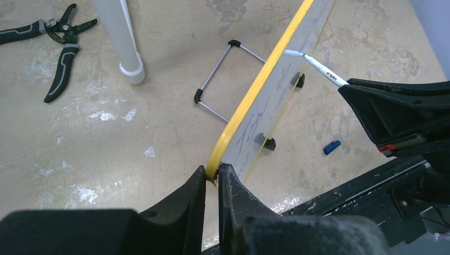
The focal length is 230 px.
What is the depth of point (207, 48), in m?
0.44
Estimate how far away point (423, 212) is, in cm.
48.2
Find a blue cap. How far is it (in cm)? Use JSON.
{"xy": [331, 146], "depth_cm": 45.8}
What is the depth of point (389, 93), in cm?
25.0
